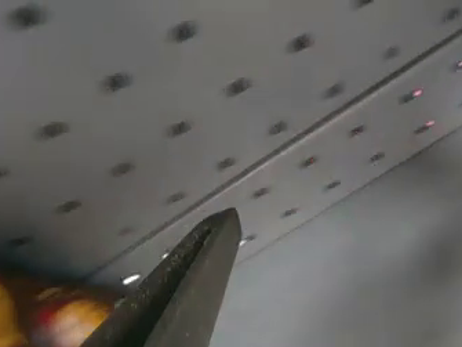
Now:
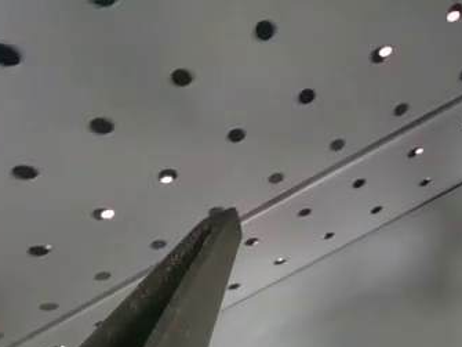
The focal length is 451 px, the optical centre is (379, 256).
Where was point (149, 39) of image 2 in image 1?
out of view
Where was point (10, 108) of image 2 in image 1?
out of view
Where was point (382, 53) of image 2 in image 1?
out of view
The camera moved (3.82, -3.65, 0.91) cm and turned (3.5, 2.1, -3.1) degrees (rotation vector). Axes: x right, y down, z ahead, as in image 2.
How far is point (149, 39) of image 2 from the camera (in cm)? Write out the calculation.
Same point in image 1: out of view, so can't triangulate
Estimated depth: about 10.5 cm
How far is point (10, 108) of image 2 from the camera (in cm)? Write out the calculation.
Same point in image 1: out of view, so can't triangulate
Estimated depth: about 10.5 cm
